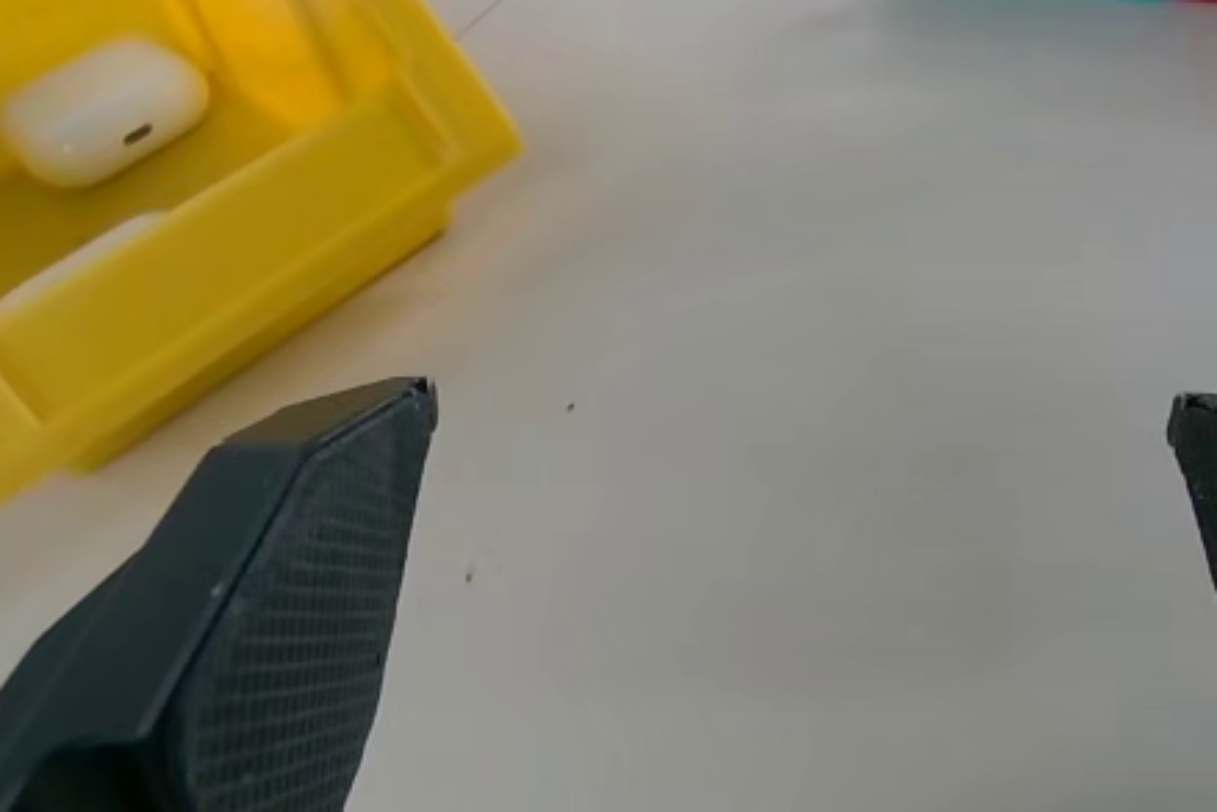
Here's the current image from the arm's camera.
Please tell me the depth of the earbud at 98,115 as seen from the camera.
Approximately 296 mm.
